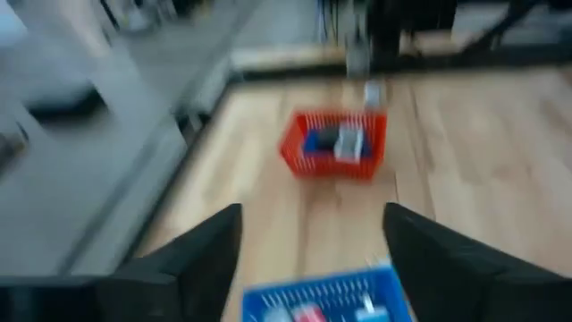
The arm's lateral step to align the jaws with the blue tray at <336, 291> is 1.5 inches right.
Ignoring sideways offset, the blue tray at <336, 291> is ahead of the fingertips along the approach axis by 5.4 inches.
To aim directly at the blue tray at <336, 291>, the end effector must shift, in its own camera frame, down.
